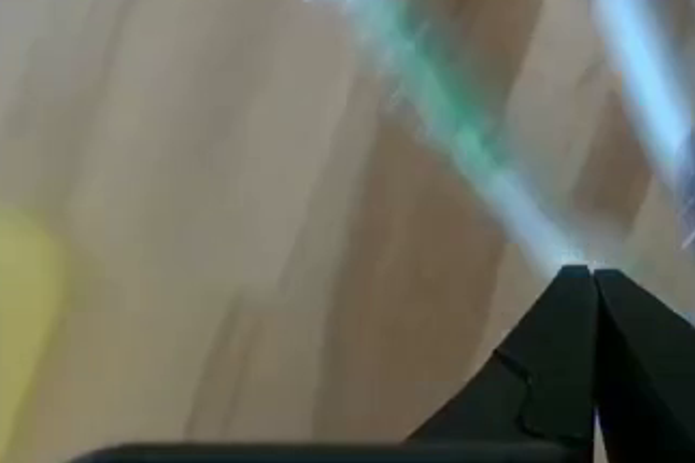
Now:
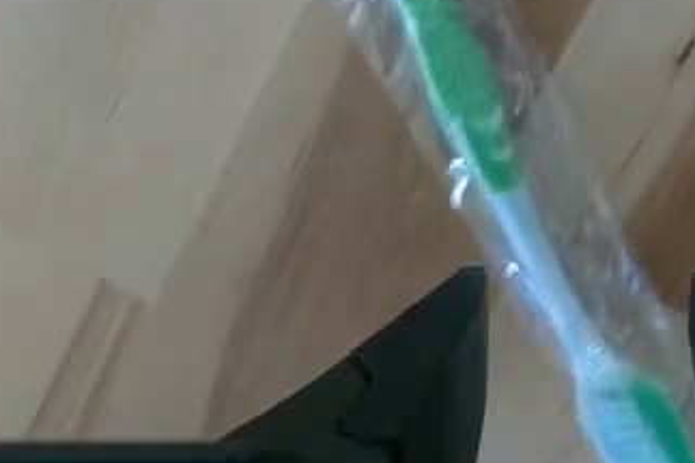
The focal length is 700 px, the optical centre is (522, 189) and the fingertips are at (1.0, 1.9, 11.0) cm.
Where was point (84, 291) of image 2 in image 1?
[224, 300]
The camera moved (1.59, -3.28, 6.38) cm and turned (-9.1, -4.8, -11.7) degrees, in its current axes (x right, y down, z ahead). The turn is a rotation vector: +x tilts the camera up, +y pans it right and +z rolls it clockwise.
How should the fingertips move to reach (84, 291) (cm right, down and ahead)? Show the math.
In image 1: (224, 300)
Lens distortion: small
With the camera's turn undone = (224, 300) rotated by (9.1, 4.8, 11.7) degrees = (288, 133)
Parallax in x = 288 - 84 = 204 px
Pixels from centre = 288 - 522 = -234 px
Depth = (focal length * move right - pixels from centre * move ahead) / parallax = (700 * 1.59 - (-234) * 6.38) / 204 = (1113 - (-1492.92)) / 204 = 2605.92 / 204 = 12.8 cm
Right of the camera = (x - centre x) * depth / focal length = (84 - 522) * 12.8 / 700 = -8.0 cm
Down from the camera = (y - centre y) * depth / focal length = (291 - 189) * 12.8 / 700 = 1.9 cm
From the fingertips = (right, down, depth) - fingertips = (-8.0, 1.9, 12.8) - (1.0, 1.9, 11.0) = (-9.0, 0.0, 1.8) cm
If I closed now, would that point be between the fingertips? no
